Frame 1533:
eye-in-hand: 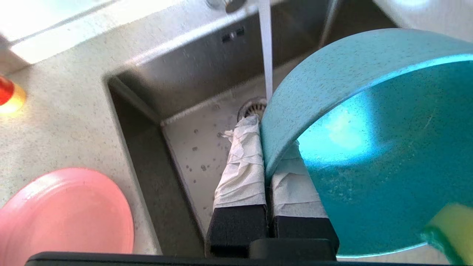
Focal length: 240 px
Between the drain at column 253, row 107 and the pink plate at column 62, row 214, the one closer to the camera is the pink plate.
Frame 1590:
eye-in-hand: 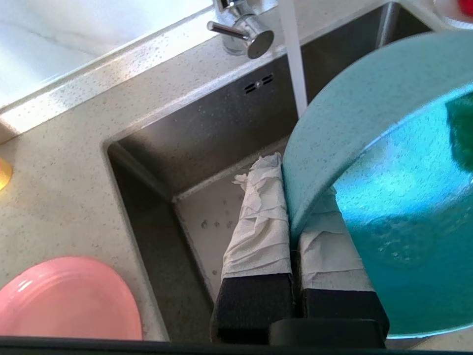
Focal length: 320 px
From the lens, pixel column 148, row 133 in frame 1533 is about 51.8 centimetres away.
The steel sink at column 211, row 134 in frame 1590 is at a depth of 57.0 centimetres.
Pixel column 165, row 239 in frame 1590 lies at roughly 51.4 centimetres from the camera.
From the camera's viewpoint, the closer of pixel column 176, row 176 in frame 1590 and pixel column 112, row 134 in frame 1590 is pixel column 112, row 134 in frame 1590.
